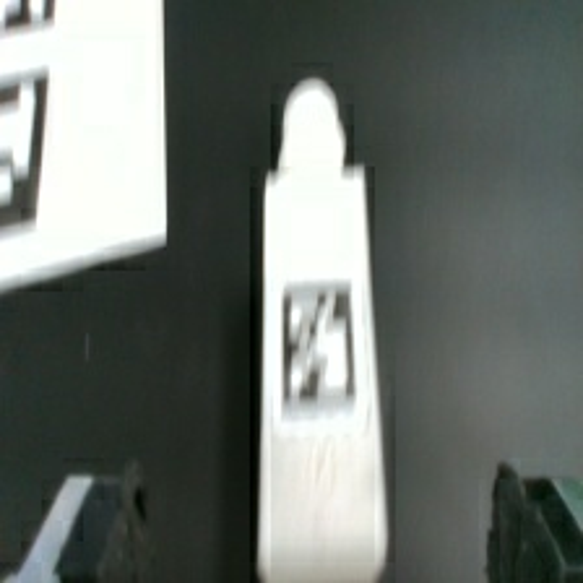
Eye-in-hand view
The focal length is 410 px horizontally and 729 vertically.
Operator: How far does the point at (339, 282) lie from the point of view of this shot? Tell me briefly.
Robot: About 0.116 metres.
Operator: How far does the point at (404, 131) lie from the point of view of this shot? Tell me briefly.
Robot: About 0.169 metres.
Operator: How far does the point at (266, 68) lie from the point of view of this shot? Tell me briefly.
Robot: About 0.180 metres.
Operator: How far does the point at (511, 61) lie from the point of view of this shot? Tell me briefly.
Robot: About 0.178 metres.
